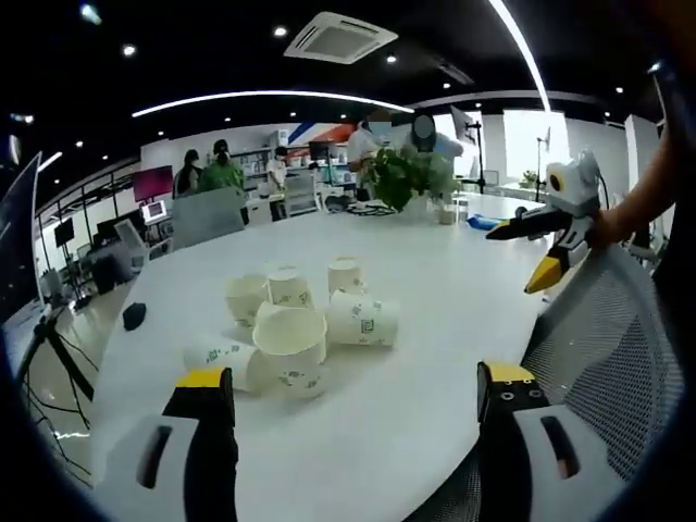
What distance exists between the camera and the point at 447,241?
648 mm

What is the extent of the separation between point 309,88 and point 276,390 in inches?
189.95

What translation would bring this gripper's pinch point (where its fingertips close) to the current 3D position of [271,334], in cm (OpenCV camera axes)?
(-8.1, 2.5, 9.1)

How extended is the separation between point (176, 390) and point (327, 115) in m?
6.629

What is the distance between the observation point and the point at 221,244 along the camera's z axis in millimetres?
895

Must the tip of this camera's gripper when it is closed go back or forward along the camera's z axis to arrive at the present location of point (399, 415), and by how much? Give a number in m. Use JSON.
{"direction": "forward", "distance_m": 0.064}

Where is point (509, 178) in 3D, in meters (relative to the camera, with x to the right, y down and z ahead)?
(3.575, -1.864, 4.162)

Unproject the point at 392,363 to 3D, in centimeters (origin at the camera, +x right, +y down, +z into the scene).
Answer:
(4.7, 12.7, 25.9)

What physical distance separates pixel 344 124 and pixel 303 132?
1.304m

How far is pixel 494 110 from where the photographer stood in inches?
154.44

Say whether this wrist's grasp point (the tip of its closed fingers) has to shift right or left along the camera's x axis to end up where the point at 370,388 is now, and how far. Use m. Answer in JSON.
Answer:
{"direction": "right", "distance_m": 0.021}

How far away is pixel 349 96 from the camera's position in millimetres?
3750

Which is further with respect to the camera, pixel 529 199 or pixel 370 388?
pixel 529 199

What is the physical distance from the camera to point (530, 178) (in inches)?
116.42

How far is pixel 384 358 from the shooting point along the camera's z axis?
0.269 m

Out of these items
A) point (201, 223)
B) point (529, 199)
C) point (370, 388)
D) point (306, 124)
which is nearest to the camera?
point (370, 388)

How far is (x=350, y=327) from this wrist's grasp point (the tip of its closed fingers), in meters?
0.144

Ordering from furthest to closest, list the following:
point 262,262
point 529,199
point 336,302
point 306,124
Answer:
1. point 306,124
2. point 529,199
3. point 262,262
4. point 336,302

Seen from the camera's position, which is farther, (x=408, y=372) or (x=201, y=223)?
(x=201, y=223)

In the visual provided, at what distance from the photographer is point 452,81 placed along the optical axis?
139.57 inches

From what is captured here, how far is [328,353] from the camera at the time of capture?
28.4 cm

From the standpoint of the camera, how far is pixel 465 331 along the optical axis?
29.1cm

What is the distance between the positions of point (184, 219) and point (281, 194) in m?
1.916

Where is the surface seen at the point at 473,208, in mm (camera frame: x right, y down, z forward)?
(665, -288, 1133)

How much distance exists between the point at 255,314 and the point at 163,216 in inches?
116.51

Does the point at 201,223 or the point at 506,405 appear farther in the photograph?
the point at 201,223

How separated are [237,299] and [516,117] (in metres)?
6.077
